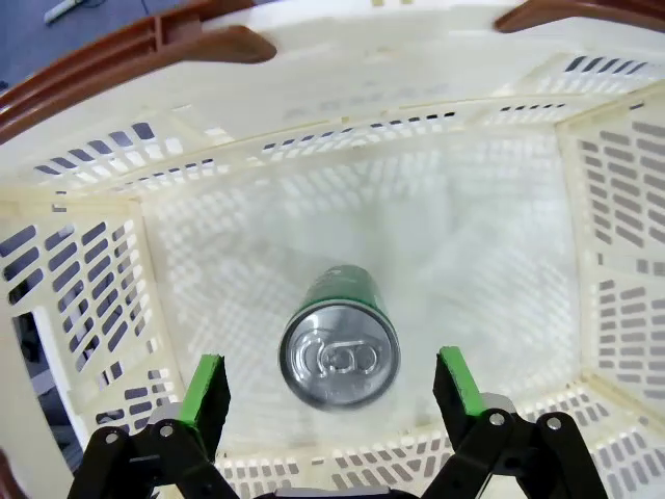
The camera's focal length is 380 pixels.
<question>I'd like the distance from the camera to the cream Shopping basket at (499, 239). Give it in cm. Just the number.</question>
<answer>27.7</answer>
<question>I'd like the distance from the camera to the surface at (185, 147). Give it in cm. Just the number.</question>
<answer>17.3</answer>
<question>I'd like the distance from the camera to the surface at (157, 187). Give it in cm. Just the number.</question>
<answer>26.1</answer>
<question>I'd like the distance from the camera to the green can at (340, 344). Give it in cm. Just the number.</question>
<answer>15.5</answer>
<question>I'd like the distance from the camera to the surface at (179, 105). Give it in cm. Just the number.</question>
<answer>11.6</answer>
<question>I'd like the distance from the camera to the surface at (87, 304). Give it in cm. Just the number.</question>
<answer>19.7</answer>
